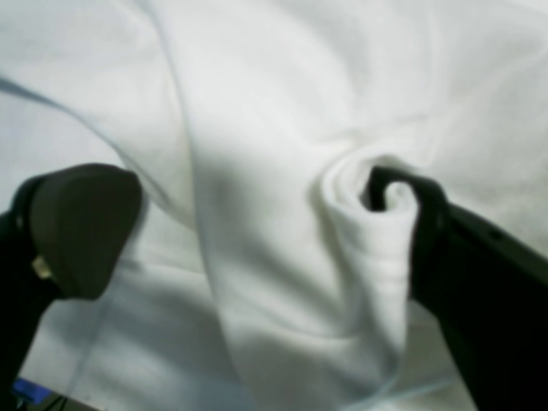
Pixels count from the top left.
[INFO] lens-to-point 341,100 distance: 12.9 centimeters
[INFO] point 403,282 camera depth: 10.5 centimeters
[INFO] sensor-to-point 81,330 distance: 14.4 centimeters
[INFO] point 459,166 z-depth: 13.1 centimeters
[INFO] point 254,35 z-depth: 12.9 centimeters
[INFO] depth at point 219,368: 14.0 centimeters
